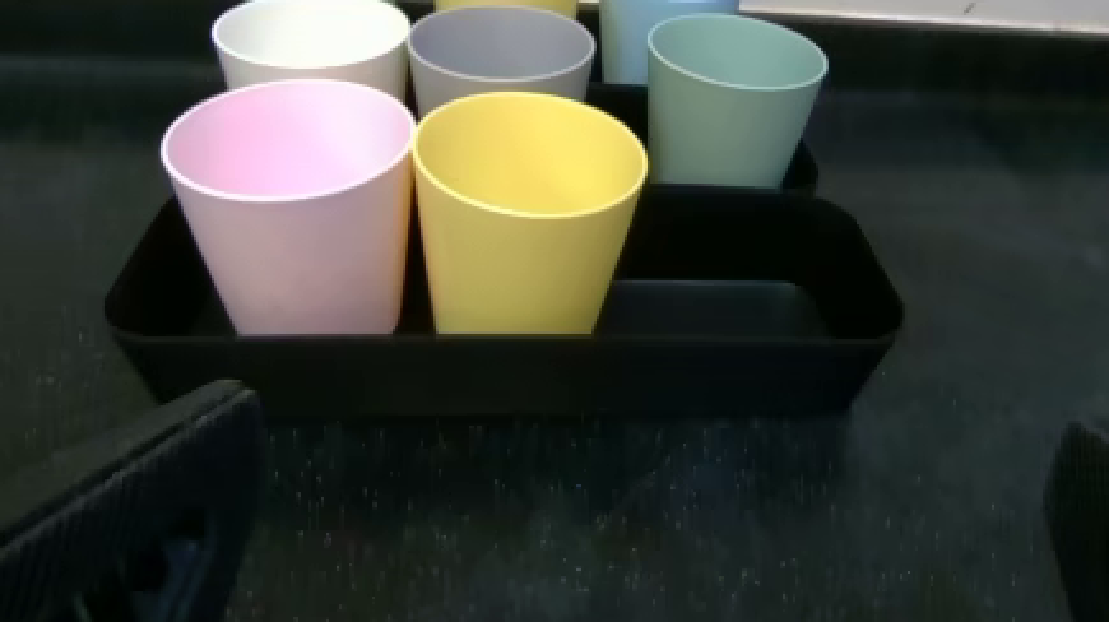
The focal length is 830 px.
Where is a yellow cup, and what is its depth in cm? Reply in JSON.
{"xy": [526, 159], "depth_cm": 31.4}
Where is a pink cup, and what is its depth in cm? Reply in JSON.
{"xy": [284, 154], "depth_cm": 29.0}
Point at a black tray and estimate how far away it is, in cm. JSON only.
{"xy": [753, 309], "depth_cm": 35.2}
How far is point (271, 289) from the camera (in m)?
0.257
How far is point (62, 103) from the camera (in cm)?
45.3
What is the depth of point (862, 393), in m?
0.316
